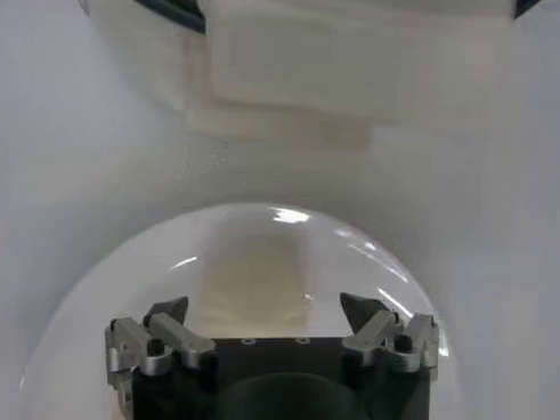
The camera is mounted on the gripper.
Taking depth into account, pixel x=335, y=106 and pixel x=50, y=174 are 8.6 inches apart.
Of pixel x=50, y=174 and pixel x=335, y=106, the camera is closer to pixel x=50, y=174.
From the lens, pixel x=76, y=212 is about 10.2 inches away.
Pixel x=244, y=269 lies at roughly 10.6 inches from the camera.
Measured from the camera, the farther of pixel x=494, y=161 and pixel x=51, y=80 is pixel x=494, y=161.
In camera coordinates, pixel x=345, y=280 has a depth of 11.1 inches.
Straight-line distance, pixel x=51, y=80 to pixel x=244, y=269: 7.7 inches.
